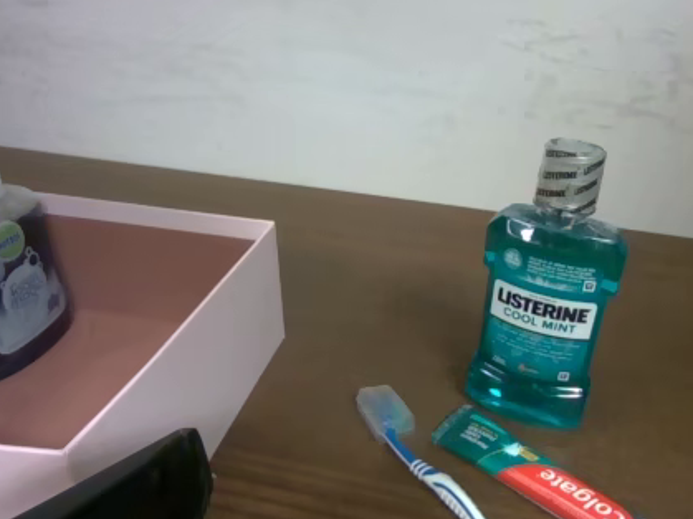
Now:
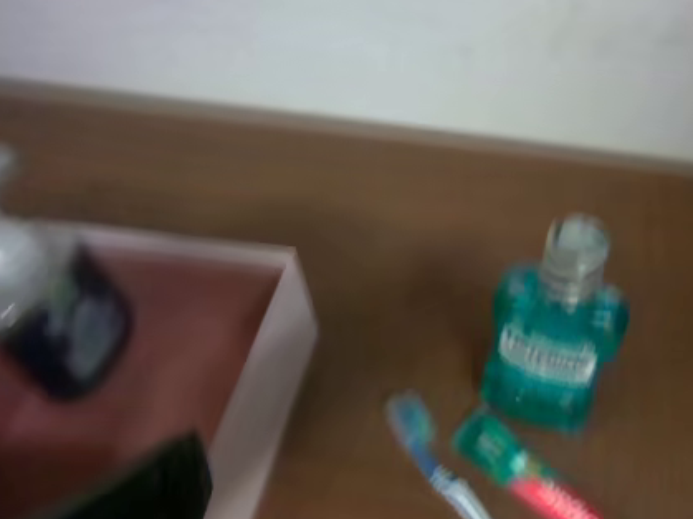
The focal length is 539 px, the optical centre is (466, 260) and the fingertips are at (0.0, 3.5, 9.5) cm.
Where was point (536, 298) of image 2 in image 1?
[531, 219]
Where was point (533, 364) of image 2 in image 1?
[528, 317]
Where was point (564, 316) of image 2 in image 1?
[562, 239]
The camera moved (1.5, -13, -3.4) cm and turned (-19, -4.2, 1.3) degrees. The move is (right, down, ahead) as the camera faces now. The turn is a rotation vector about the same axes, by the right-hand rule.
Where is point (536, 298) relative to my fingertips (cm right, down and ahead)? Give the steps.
Match in image 1: (531, 219)
Lens distortion: small
Without the rotation = (531, 219) rotated by (19, 4.2, -1.3) degrees = (576, 23)
Shift in y = 23 - 298 = -275 px
Pixels from centre = 23 - 260 = -237 px
Depth = (focal length * move down - pixels from centre * move ahead) / shift = (539 * (-13) - (-237) * (-3.4)) / (-275) = (-7007 - 805.8) / (-275) = -7812.8 / (-275) = 28.4 cm
Right of the camera = (x - centre x) * depth / focal length = (536 - 466) * 28.4 / 539 = 3.7 cm
Down from the camera = (y - centre y) * depth / focal length = (298 - 260) * 28.4 / 539 = 2.0 cm
Offset = (right, down, depth) - fingertips = (3.7, 2.0, 28.4) - (0.0, 3.5, 9.5) = (3.7, -1.5, 18.9) cm
Would the fingertips close on that exact spot? no
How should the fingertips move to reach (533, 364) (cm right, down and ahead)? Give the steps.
Match in image 1: (528, 317)
Lens distortion: small
Without the rotation = (528, 317) rotated by (19, 4.2, -1.3) degrees = (570, 134)
Shift in y = 134 - 364 = -230 px
Pixels from centre = 134 - 260 = -126 px
Depth = (focal length * move down - pixels from centre * move ahead) / shift = (539 * (-13) - (-126) * (-3.4)) / (-230) = (-7007 - 428.4) / (-230) = -7435.4 / (-230) = 32.3 cm
Right of the camera = (x - centre x) * depth / focal length = (533 - 466) * 32.3 / 539 = 4.0 cm
Down from the camera = (y - centre y) * depth / focal length = (364 - 260) * 32.3 / 539 = 6.2 cm
Offset = (right, down, depth) - fingertips = (4.0, 6.2, 32.3) - (0.0, 3.5, 9.5) = (4.0, 2.7, 22.8) cm
Would the fingertips close on that exact spot? no
